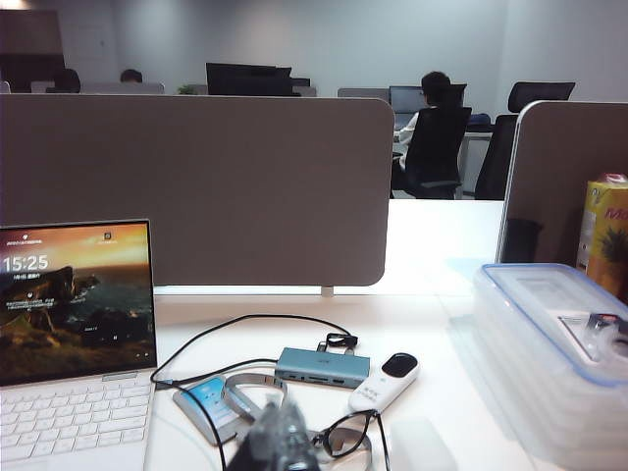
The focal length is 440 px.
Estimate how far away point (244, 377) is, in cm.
55.9
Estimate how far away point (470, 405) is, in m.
0.532
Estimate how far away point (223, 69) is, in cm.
364.5
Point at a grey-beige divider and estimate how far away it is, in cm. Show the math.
Pixel: (197, 187)
Edges: (194, 285), (196, 97)
Size in the image = sqrt((196 - 194)^2 + (285 - 97)^2) = 188 px
Actual size: about 31.5 cm
Distance = focal length * actual size / size in the image = 440 * 31.5 / 188 = 73.7 cm
